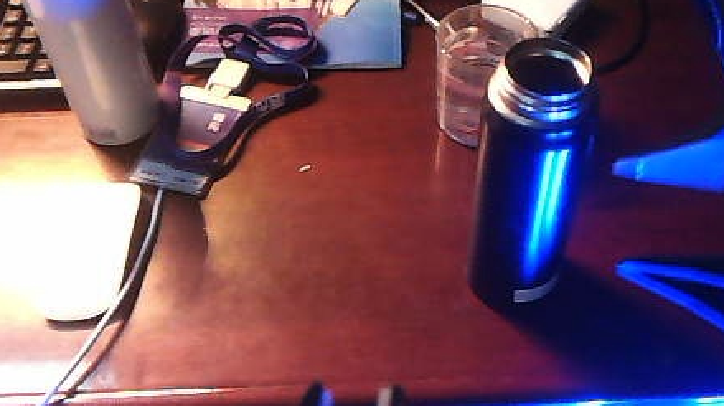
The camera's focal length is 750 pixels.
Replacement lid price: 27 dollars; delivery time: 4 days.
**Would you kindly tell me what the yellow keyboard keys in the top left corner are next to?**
The keyboard keys in the top left corner are actually dark rather than yellow, and they are next to a pale grey cylindrical container.

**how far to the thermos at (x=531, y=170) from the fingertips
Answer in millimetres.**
321

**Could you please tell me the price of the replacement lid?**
27 dollars

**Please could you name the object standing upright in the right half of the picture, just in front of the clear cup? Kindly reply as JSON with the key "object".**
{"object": "open bottle"}

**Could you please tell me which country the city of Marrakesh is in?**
Morocco

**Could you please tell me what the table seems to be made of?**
The table seems to be made of polished reddish-brown wood.

